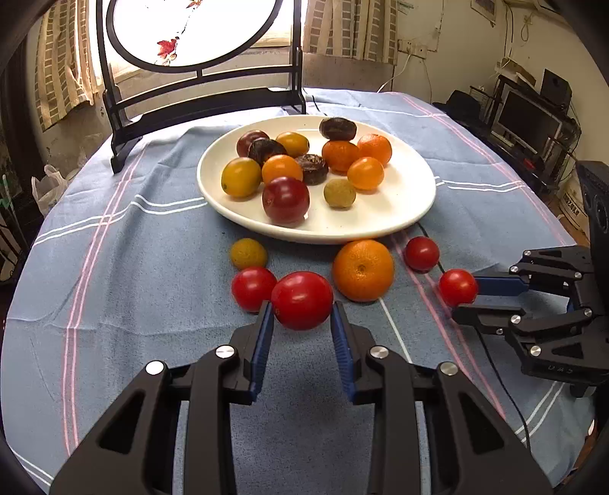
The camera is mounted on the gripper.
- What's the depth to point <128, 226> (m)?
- ~0.185 metres
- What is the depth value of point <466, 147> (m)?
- ~0.370 metres
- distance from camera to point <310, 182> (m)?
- ~0.235 metres
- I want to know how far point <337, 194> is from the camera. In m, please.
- ~0.201 metres
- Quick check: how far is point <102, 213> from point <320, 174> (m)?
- ~0.275 metres
